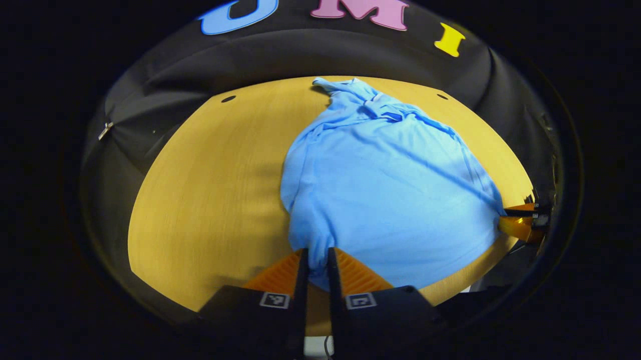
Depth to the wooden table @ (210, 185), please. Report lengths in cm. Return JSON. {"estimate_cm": 18.9}
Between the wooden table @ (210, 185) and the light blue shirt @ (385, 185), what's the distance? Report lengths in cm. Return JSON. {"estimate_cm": 23.1}
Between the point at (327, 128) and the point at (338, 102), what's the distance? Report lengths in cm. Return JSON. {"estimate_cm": 8.6}
